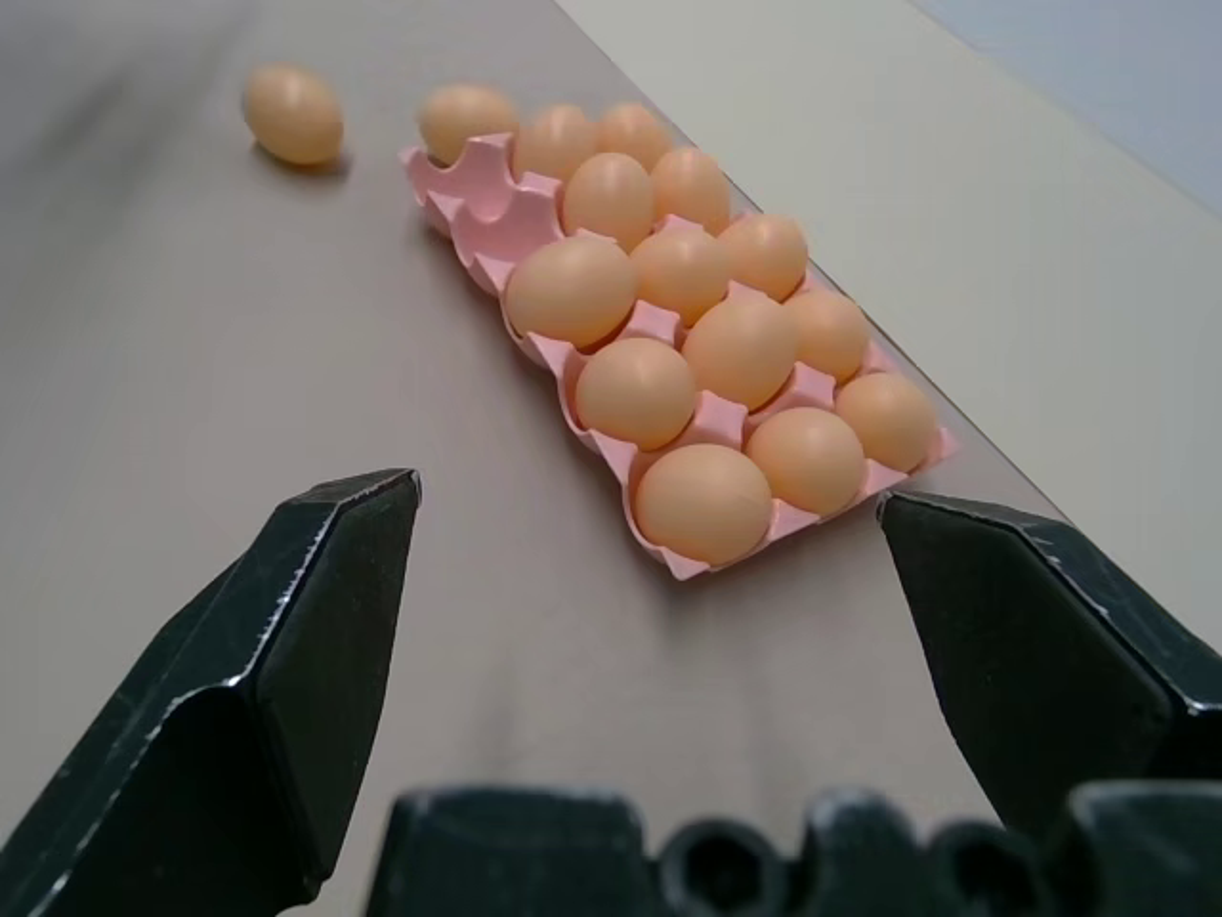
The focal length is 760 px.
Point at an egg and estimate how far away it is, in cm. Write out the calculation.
Position in the image: (701, 505)
Edges: (640, 479), (768, 522)
Apparent span = √((768 - 640)² + (522 - 479)²) = 135 px
Actual span ≈ 4.2 cm
Distance = focal length × actual span / apparent span = 760 × 4.2 / 135 = 23.6 cm
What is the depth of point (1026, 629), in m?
0.072
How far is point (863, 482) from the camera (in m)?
0.257
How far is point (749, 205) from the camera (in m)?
0.418
